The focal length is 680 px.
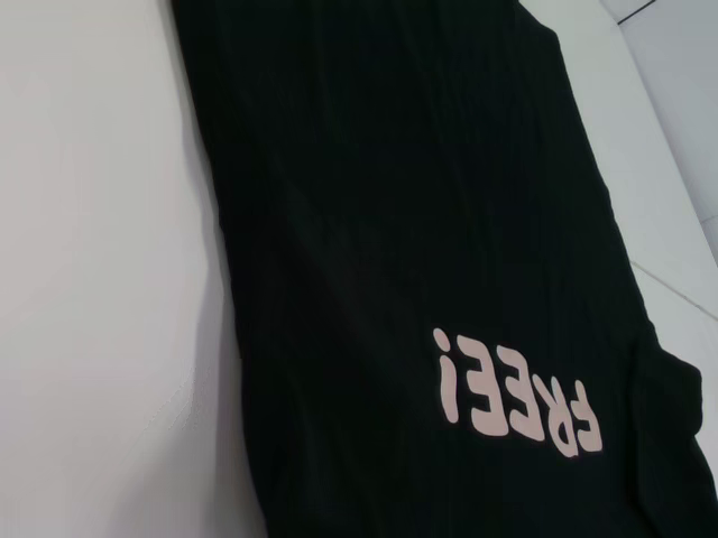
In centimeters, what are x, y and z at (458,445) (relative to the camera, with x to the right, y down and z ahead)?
(5.1, 8.2, 32.5)

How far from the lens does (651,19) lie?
1.121 metres

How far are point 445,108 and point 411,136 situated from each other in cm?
7.0

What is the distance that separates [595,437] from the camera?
0.444 metres

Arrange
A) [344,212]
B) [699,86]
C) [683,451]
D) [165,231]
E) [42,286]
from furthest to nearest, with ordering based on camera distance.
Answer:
[699,86] > [683,451] > [344,212] > [165,231] > [42,286]

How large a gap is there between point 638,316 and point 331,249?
0.392 meters

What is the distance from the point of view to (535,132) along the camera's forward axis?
599mm

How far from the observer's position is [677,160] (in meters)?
1.045

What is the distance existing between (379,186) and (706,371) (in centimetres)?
50.1

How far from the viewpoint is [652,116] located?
105.0cm

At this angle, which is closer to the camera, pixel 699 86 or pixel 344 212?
pixel 344 212

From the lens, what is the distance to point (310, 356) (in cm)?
26.8

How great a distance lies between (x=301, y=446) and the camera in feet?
0.801

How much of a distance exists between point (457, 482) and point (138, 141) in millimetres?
201

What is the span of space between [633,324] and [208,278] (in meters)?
0.441

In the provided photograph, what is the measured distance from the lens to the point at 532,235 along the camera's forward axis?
0.502 metres

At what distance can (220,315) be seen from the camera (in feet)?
0.832

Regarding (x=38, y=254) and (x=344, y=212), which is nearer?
(x=38, y=254)

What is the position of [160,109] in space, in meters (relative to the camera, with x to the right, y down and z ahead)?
(-0.076, -0.066, 0.276)

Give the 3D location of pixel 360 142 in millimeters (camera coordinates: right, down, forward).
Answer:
(5, -71, 373)

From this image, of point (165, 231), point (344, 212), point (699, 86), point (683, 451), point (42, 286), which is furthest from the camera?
point (699, 86)

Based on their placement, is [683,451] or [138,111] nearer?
[138,111]

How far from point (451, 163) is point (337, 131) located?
117mm
